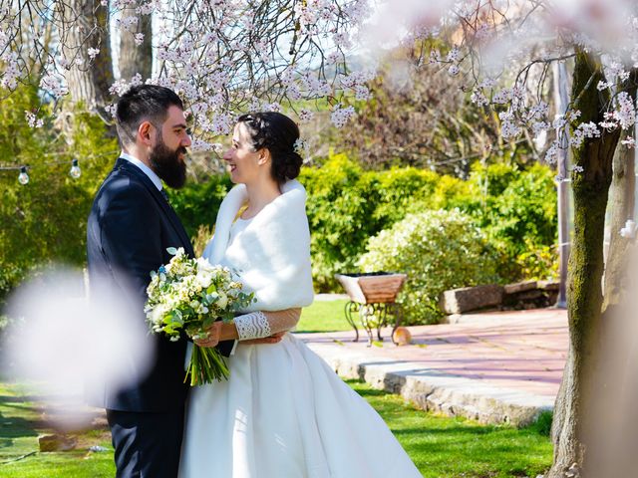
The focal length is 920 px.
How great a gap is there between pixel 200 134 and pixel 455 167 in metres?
19.1

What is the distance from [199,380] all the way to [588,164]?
201 cm

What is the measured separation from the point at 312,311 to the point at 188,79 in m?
9.74

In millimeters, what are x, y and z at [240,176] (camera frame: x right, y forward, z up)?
(-293, 3434, 234)

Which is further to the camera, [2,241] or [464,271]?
[464,271]

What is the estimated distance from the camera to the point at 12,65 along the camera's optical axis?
13.2ft

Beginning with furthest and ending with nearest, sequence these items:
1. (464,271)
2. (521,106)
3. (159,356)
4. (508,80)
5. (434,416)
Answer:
(508,80) > (464,271) > (434,416) > (521,106) > (159,356)

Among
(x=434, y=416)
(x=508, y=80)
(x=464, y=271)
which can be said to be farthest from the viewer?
(x=508, y=80)

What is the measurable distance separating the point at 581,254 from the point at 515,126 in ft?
2.35

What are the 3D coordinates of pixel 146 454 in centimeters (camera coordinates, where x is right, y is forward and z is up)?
(-56, 295, -70)

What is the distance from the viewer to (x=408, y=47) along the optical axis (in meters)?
4.27

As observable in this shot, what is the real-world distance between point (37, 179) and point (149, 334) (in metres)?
5.86

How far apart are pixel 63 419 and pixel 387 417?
270cm

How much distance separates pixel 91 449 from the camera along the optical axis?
6141 mm

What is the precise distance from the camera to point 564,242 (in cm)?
1191

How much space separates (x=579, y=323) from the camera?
421 cm

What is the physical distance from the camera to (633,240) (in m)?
4.54

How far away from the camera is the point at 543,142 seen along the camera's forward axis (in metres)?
18.8

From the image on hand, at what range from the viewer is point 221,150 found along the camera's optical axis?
4625 millimetres

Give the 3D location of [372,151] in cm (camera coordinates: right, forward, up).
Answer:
(131, 2253, 215)

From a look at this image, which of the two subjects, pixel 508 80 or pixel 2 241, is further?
pixel 508 80

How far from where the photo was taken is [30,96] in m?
8.20

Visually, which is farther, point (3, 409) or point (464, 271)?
point (464, 271)
